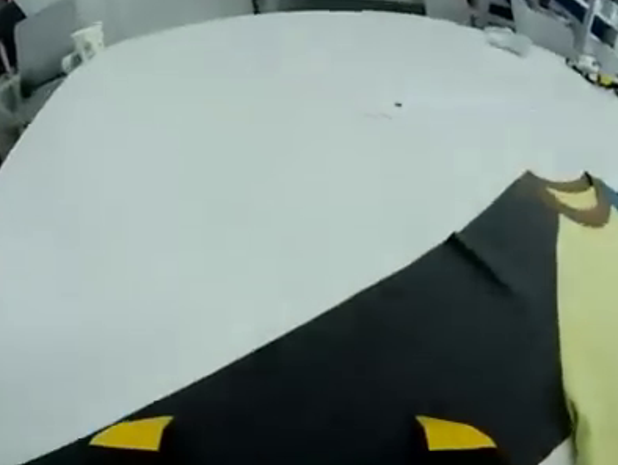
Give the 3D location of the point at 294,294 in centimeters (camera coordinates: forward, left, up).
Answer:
(17.7, 0.8, -3.3)

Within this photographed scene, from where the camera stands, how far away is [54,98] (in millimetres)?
420

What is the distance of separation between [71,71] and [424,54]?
1.564 metres

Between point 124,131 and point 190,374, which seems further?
point 124,131

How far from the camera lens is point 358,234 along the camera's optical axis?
207mm

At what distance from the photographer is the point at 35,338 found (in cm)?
14.6

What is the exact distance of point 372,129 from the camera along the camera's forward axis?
297mm

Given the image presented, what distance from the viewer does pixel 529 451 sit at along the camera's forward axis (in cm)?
11.5

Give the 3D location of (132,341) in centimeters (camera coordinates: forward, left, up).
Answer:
(15.3, 9.4, -5.6)

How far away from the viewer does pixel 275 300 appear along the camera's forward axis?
174 mm

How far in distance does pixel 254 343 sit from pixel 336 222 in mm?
95

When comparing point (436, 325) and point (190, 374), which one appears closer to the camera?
point (190, 374)

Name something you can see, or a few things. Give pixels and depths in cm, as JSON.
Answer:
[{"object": "collar", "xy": [567, 197], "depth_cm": 25.1}, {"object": "black sleeve", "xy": [295, 385], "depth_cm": 14.2}]

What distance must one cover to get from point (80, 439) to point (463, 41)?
92.7 cm

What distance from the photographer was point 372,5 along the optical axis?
202.9cm

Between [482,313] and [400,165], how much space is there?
5.35 inches

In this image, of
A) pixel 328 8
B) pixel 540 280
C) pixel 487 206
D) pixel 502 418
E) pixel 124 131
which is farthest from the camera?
pixel 328 8

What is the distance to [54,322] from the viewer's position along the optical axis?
0.509ft
